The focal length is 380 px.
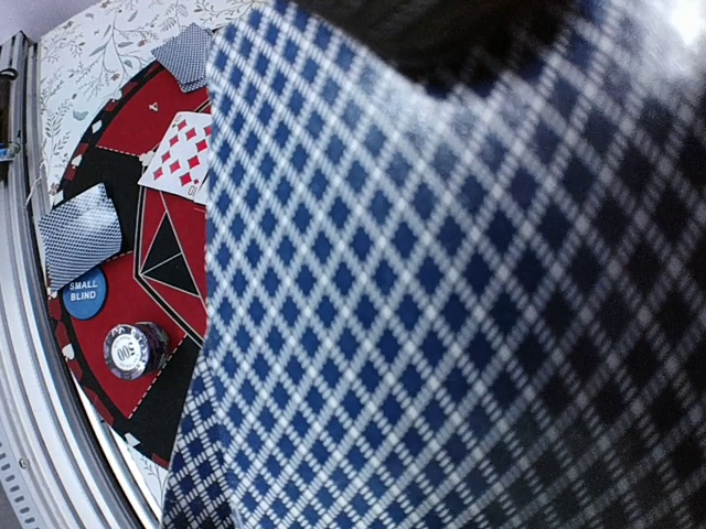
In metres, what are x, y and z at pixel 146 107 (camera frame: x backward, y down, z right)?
(-0.317, -0.156, -0.210)

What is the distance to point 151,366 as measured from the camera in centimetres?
23.5

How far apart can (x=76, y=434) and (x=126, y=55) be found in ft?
1.330

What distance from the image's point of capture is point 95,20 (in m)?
0.359

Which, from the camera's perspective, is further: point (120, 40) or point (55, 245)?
point (120, 40)

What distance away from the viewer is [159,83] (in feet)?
1.069

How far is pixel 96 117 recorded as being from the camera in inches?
12.27

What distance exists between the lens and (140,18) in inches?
14.15

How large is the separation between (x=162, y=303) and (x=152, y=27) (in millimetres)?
348

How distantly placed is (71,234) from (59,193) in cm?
5.7

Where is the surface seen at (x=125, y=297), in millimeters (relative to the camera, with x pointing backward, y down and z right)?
(-268, 28, -188)

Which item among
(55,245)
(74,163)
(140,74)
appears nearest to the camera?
(55,245)

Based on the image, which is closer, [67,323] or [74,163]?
[67,323]

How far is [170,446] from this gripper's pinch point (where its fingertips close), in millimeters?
223

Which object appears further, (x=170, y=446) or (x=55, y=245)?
(x=55, y=245)

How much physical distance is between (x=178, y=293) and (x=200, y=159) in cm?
11.7

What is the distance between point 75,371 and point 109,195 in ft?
0.524

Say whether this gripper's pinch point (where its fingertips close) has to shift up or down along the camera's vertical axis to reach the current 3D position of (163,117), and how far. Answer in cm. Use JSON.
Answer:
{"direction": "up", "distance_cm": 19.3}

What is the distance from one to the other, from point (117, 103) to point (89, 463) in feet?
1.150

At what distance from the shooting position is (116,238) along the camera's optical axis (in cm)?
27.5

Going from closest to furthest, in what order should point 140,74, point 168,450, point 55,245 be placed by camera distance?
point 168,450 → point 55,245 → point 140,74

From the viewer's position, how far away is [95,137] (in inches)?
12.01

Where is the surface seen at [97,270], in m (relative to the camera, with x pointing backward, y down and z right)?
(-0.267, 0.007, -0.218)

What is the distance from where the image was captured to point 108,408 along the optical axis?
24.2 cm

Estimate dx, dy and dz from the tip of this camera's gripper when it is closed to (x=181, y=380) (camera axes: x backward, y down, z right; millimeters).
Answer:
(-162, 37, -133)

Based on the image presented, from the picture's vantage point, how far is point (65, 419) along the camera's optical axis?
0.236 m
